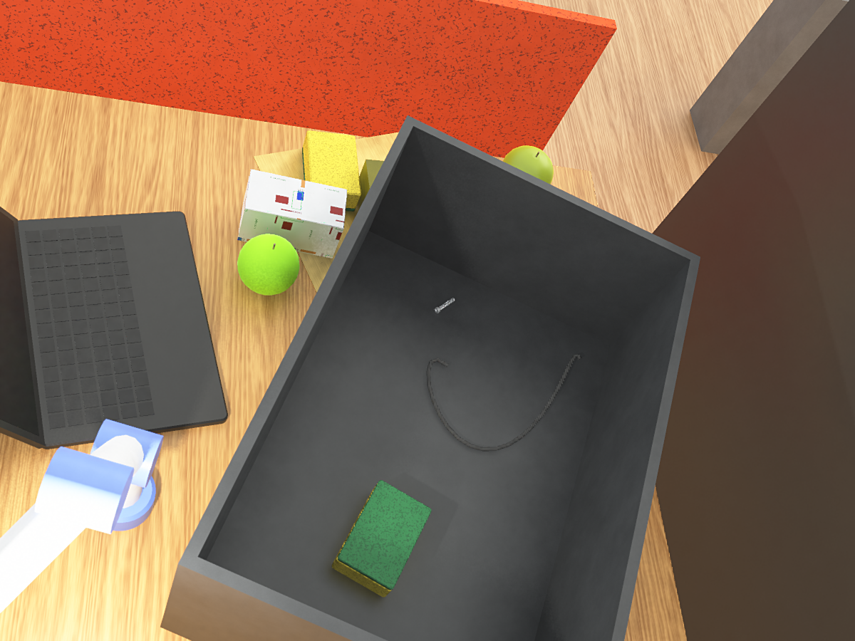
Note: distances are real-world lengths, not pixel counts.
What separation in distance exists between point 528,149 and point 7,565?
93.5 cm

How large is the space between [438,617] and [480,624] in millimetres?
50

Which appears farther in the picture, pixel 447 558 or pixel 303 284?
pixel 303 284

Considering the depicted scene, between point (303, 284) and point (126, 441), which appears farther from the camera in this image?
point (303, 284)

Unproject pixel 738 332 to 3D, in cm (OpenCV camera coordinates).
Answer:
(46.8, 1.9, 143.0)

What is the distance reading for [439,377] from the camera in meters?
1.228

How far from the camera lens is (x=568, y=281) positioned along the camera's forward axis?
1.266 m

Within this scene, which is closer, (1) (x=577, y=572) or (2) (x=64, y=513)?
(2) (x=64, y=513)

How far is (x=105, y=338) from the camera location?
110.7 centimetres

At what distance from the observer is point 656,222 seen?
245.2 centimetres

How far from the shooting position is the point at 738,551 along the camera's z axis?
54.43 inches

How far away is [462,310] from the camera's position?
1.294 meters

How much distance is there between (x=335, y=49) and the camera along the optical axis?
149.3 cm

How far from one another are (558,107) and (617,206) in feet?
2.756

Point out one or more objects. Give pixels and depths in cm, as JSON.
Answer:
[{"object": "box", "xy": [293, 212], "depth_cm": 120.8}]

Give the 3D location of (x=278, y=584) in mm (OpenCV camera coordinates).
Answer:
(-161, 287, 1031)

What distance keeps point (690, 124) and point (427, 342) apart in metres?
1.733

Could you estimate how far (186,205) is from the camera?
4.104 feet
